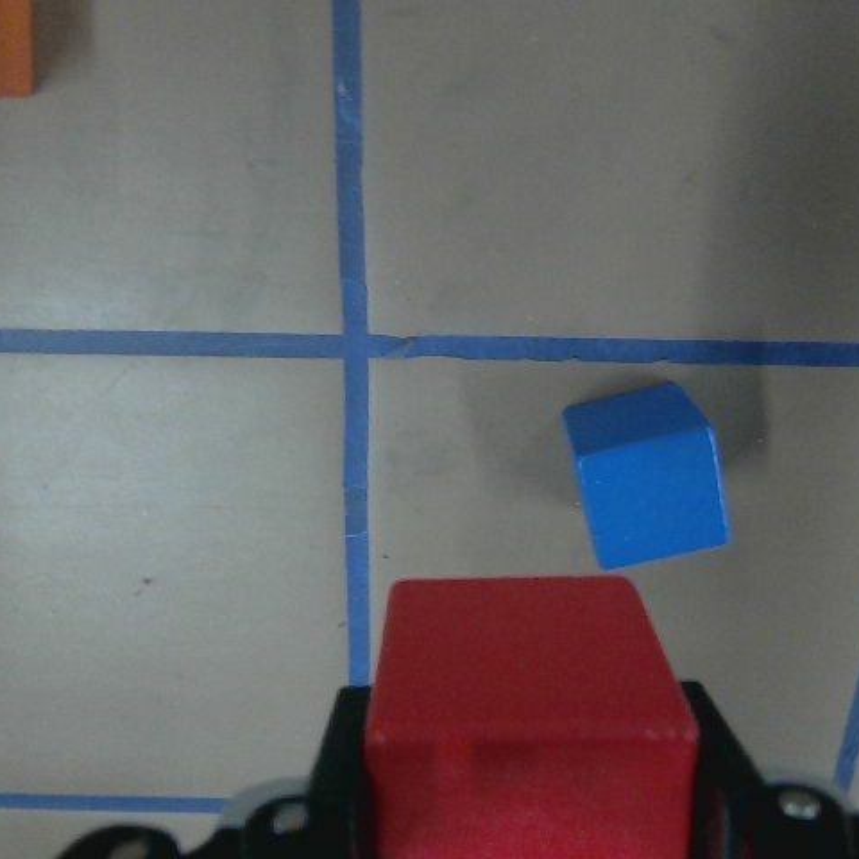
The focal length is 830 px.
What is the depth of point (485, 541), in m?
0.360
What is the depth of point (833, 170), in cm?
30.2
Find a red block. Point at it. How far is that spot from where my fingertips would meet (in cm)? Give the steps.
Where the fingertips would meet: at (518, 731), depth ≈ 16.0 cm
Red block: at (534, 732), depth ≈ 12.4 cm
Forward = object depth - fingertip depth = 12.4 - 16.0 = -3.6 cm
Right of the fingertips ≈ 0.0 cm
Down from the fingertips ≈ -1.3 cm
Straight-line distance = √(forward² + right² + down²) = √((-3.6)² + 0.0² + (-1.3)²) = 3.8 cm
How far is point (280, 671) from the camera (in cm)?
38.6
